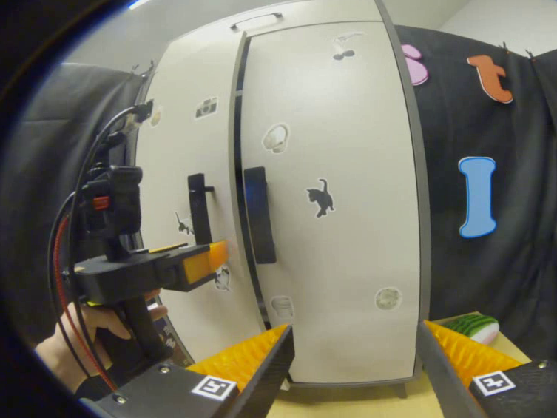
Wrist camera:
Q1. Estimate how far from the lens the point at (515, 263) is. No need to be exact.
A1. Estimated at 19 in.

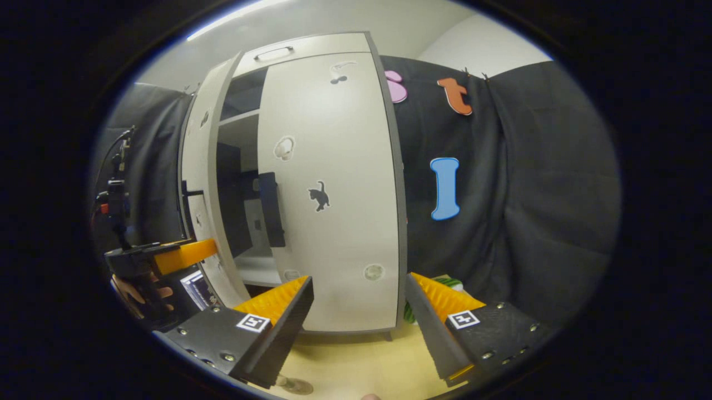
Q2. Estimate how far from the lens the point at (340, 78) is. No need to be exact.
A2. Estimated at 11 in.

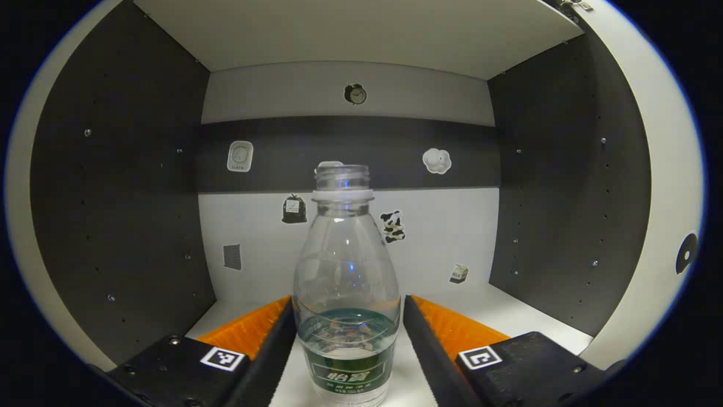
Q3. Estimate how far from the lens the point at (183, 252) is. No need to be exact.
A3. Estimated at 10 in.

